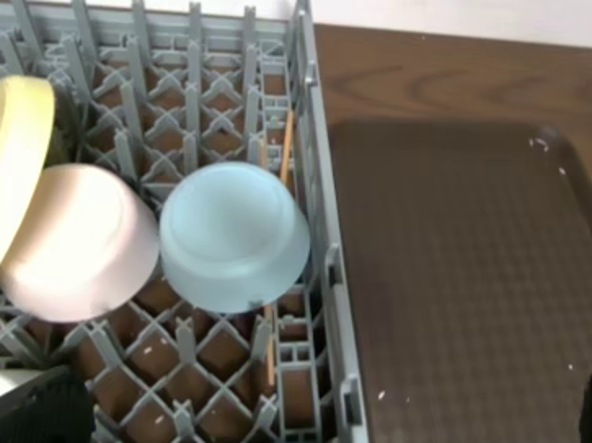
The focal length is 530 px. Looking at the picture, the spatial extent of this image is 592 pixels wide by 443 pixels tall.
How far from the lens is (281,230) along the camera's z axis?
38.0 cm

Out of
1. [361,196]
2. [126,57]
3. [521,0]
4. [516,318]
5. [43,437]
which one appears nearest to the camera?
[43,437]

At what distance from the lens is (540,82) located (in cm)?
65.0

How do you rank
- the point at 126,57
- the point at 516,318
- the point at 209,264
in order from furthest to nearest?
1. the point at 126,57
2. the point at 516,318
3. the point at 209,264

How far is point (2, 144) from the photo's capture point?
320mm

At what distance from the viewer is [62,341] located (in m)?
0.421

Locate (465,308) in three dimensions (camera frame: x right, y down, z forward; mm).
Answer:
(156, 80, 479)

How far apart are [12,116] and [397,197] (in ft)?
1.127

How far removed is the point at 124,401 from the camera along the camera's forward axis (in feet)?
1.320

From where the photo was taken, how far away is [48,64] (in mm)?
545

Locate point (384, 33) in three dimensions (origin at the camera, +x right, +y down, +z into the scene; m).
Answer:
(0.112, -0.239, 0.659)

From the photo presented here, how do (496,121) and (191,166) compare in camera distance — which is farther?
(496,121)

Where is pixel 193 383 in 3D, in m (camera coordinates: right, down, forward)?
(-0.078, 0.124, 0.413)

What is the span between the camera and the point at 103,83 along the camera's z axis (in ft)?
1.766

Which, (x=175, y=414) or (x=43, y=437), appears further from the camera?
(x=175, y=414)

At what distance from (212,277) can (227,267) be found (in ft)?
0.040

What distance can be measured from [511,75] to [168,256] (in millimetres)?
497

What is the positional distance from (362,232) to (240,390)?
7.28 inches

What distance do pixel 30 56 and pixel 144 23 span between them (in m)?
0.117

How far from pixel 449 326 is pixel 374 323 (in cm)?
6.9

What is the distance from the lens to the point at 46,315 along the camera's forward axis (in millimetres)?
379

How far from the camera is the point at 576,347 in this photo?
18.62 inches
